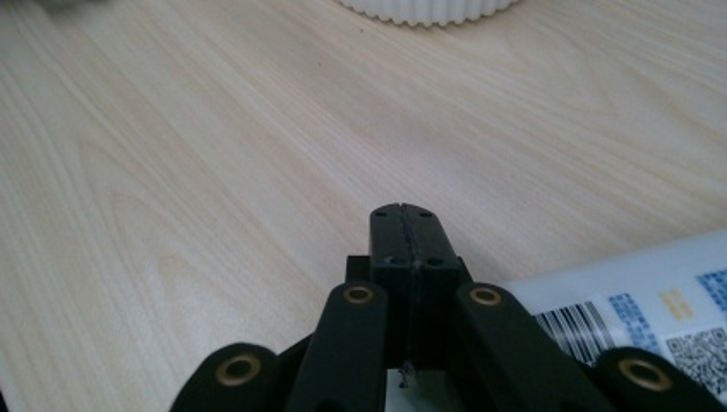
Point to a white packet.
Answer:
(633, 301)

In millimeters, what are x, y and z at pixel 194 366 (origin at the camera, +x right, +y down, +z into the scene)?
(-58, 56, 128)

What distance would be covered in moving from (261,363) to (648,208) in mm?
138

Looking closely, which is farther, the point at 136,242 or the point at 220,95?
the point at 220,95

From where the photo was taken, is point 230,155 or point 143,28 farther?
point 143,28

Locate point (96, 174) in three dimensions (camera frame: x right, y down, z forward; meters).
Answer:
(-0.123, -0.015, 0.171)

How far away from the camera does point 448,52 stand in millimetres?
172

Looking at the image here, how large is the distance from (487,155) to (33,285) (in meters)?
0.191

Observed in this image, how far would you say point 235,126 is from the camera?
0.171 m

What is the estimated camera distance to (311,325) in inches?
5.07

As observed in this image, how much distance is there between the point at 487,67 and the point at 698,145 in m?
0.084

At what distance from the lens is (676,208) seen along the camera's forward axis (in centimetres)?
12.8

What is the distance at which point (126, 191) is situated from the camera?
16.5 centimetres

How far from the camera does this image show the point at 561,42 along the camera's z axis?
0.165 meters

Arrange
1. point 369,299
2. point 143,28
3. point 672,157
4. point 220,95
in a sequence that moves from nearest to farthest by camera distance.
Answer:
point 369,299 < point 672,157 < point 220,95 < point 143,28

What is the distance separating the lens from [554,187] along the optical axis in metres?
0.137

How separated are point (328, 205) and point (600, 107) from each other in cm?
11.6

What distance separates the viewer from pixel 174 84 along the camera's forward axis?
0.189 metres
